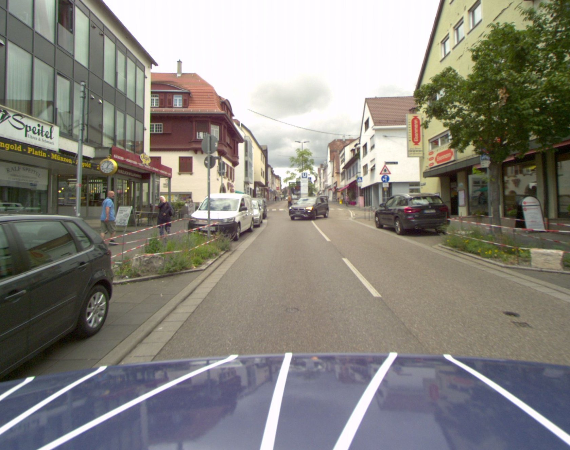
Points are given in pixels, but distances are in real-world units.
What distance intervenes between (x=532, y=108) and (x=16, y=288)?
8.57 meters

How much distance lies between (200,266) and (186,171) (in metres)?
23.8

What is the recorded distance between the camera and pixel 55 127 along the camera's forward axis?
11303 millimetres

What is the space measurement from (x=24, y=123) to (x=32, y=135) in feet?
1.41

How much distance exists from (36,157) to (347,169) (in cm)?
4963

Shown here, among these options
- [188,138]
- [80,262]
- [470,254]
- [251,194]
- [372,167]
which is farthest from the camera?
[251,194]

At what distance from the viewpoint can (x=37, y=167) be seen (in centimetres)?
1190

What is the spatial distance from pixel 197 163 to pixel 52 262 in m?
27.1

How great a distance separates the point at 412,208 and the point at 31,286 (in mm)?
11356

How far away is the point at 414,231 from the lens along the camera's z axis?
11.5 metres

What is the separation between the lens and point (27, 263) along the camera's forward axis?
10.5 ft

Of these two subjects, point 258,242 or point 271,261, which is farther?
point 258,242

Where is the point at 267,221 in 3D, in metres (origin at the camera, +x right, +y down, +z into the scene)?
(-1.16, -0.29, 21.48)

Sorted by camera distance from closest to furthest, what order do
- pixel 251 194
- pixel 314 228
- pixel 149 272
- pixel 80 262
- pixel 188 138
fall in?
pixel 80 262 → pixel 149 272 → pixel 314 228 → pixel 188 138 → pixel 251 194

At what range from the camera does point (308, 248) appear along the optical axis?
10.7 meters

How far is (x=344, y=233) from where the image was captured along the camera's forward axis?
1475cm

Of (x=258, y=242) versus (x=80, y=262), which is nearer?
(x=80, y=262)

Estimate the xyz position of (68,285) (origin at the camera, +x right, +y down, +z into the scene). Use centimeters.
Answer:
(-220, 61, 326)

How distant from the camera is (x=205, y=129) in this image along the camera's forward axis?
28721 mm

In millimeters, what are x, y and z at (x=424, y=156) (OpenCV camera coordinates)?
(9614, -4707, 20717)

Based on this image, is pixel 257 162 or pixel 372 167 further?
pixel 257 162

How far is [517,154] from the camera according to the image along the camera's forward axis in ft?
24.4

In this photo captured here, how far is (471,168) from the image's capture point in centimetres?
1376
